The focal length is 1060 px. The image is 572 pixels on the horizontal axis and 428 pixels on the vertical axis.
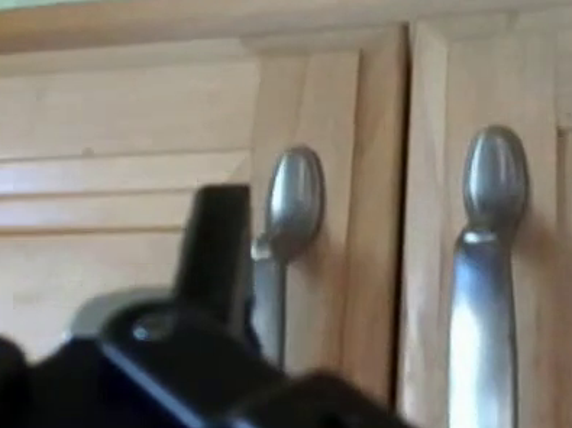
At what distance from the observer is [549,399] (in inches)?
9.08

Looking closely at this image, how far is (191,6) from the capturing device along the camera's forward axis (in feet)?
1.075

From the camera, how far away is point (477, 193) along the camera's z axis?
0.251 m

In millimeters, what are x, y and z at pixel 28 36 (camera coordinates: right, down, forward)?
(-84, -58, 347)

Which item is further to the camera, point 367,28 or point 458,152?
point 367,28

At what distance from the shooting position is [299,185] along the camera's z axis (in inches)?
10.65

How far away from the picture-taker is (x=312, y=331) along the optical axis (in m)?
0.261

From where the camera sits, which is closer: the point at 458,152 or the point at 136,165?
the point at 458,152

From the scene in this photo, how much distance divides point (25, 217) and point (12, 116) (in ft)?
0.100

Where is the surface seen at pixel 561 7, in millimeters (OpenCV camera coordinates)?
(73, -55, 274)

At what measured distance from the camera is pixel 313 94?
0.283 metres

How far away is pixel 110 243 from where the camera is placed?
11.98 inches

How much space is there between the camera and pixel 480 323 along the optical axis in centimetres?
22.7

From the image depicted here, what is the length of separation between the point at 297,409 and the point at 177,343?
0.076 feet

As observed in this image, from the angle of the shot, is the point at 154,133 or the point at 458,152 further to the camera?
the point at 154,133

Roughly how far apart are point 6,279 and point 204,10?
0.099m

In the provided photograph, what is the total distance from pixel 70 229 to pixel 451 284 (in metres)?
0.117

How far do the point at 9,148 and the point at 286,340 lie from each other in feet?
0.357

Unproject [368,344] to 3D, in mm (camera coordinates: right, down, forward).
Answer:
(20, 31, 257)

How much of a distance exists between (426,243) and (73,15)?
152 millimetres

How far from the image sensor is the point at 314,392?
98mm
